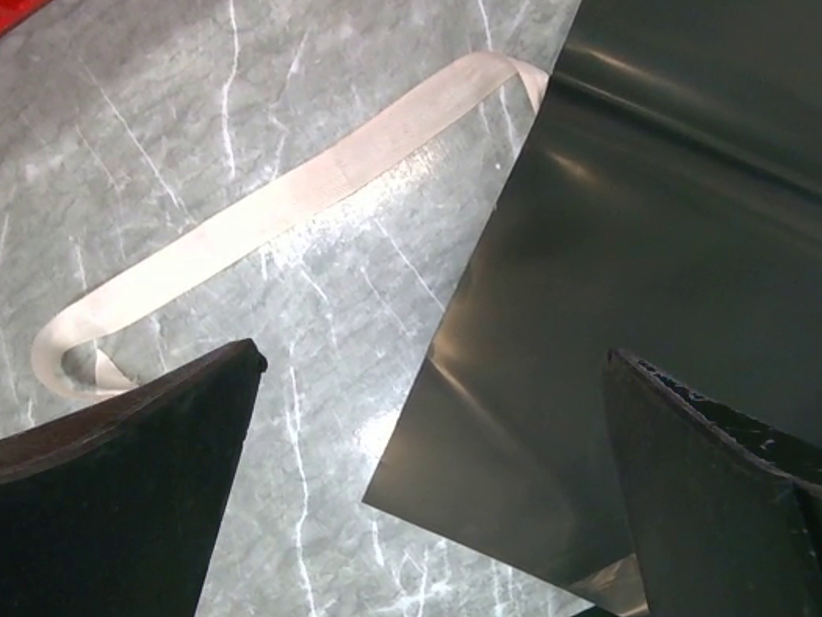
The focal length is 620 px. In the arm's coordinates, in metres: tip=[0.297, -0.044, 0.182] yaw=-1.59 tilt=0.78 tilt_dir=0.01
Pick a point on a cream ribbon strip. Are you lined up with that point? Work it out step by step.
Cream ribbon strip: at (454, 91)
Spot straight below the gripper: (449, 286)
Offset right in the image ≈ 0.002 m
Offset up in the image ≈ 0.099 m
Image right, in the arm's axes = (cos(yaw), sin(yaw)) = (cos(-1.59), sin(-1.59)) = (-0.019, -1.000)
Image up, in the arm's axes = (-sin(yaw), cos(yaw)) = (1.000, -0.019)
Move = offset right × image right + offset up × image up = 0.002 × (-0.019, -1.000) + 0.099 × (1.000, -0.019) = (0.099, -0.004) m
New position = tip + move = (0.297, -0.044) + (0.099, -0.004) = (0.396, -0.048) m
Length of the move = √(0.099² + (-0.004)²) = 0.099 m
Lined up (within 0.02 m)? 0.099 ≥ 0.02, so no
